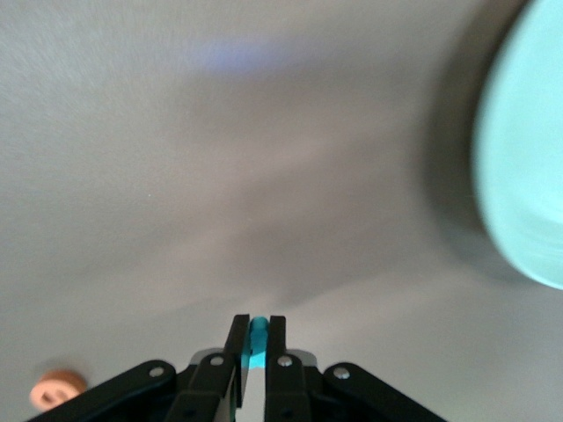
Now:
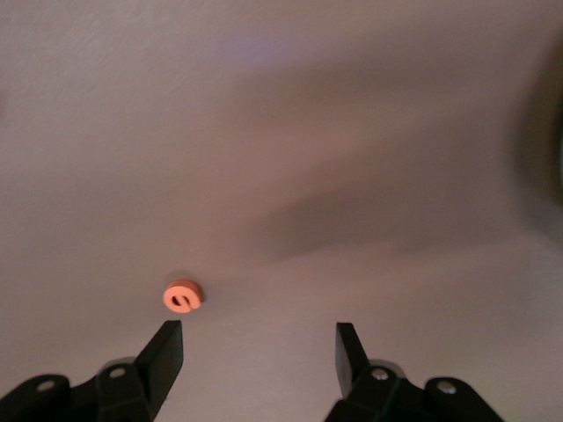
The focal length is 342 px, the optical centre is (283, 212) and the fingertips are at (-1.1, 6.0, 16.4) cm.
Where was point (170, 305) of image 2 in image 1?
[38, 404]
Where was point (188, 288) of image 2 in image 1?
[65, 380]
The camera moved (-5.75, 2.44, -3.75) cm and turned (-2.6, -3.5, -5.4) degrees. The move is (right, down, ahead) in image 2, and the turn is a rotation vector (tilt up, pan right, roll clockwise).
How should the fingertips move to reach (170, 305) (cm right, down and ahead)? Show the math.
Same point in image 1: (38, 404)
Lens distortion: small
Corrected for the turn = (38, 404) rotated by (2.6, 3.5, 5.4) degrees = (58, 356)
Shift in x = 58 - 170 = -112 px
Pixels from centre = 58 - 283 = -225 px
Depth = (focal length × move right - pixels from centre × move ahead) / shift = (342 × (-5.75) - (-225) × (-3.75)) / (-112) = (-1966.5 - 843.75) / (-112) = -2810.25 / (-112) = 25.1 cm
Right of the camera = (x - centre x) × depth / focal length = (170 - 283) × 25.1 / 342 = -8.3 cm
Down from the camera = (y - centre y) × depth / focal length = (305 - 212) × 25.1 / 342 = 6.8 cm
Offset = (right, down, depth) - fingertips = (-8.3, 6.8, 25.1) - (-1.1, 6.0, 16.4) = (-7.2, 0.8, 8.7) cm
Between the fingers? no
